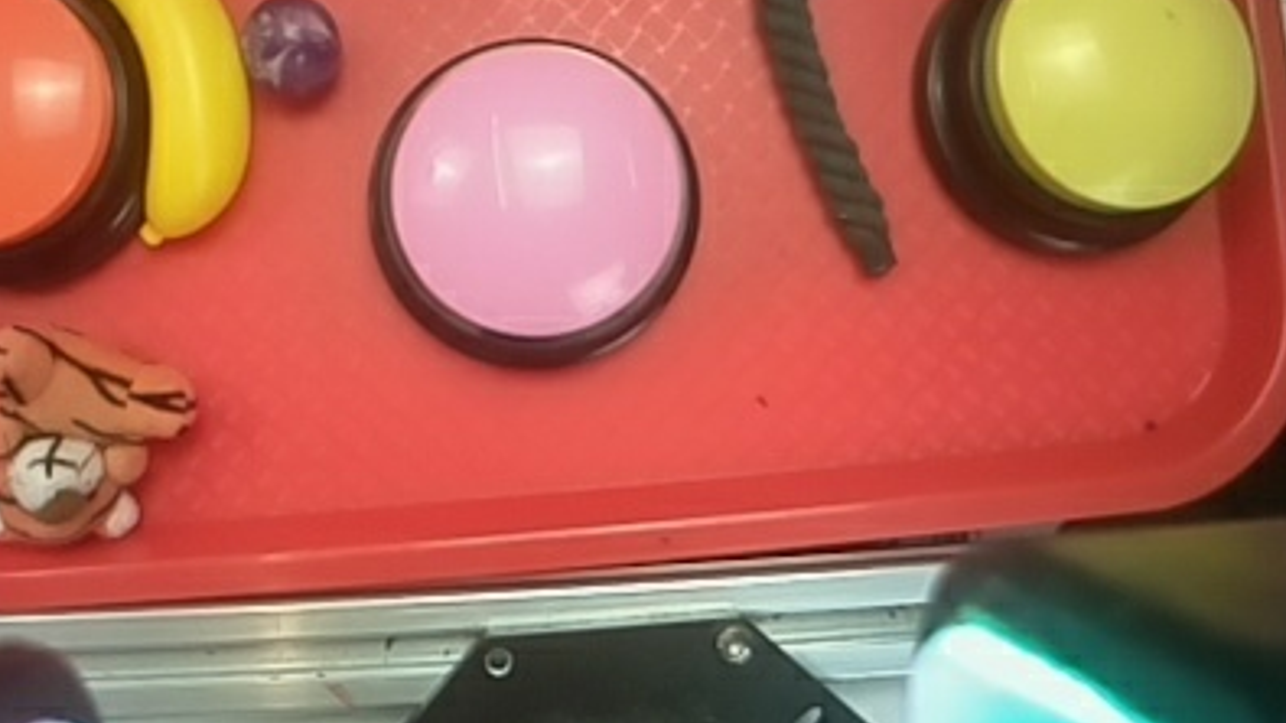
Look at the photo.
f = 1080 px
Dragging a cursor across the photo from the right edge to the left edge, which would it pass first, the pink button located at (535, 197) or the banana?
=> the pink button
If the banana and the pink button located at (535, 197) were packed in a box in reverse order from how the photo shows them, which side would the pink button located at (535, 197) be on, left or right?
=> left
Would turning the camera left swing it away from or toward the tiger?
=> toward
